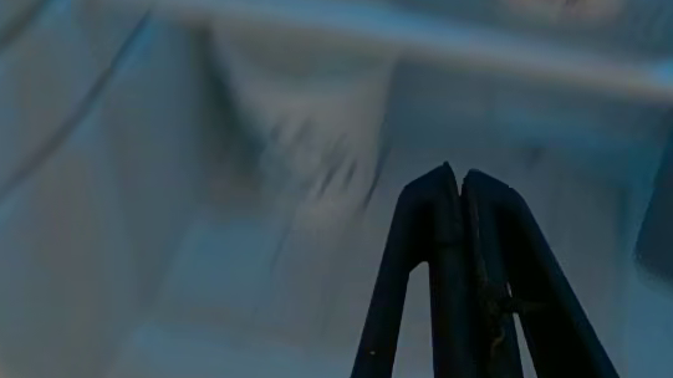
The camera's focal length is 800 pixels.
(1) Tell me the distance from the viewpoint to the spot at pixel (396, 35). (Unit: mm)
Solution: about 240 mm
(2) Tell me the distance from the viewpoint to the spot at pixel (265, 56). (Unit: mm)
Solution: about 307 mm
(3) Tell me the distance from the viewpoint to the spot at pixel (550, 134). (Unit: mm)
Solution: about 395 mm
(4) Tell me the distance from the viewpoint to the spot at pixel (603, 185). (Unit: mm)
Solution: about 379 mm
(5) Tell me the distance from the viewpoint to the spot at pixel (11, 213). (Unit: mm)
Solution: about 244 mm
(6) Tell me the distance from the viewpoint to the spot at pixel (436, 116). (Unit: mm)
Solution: about 398 mm
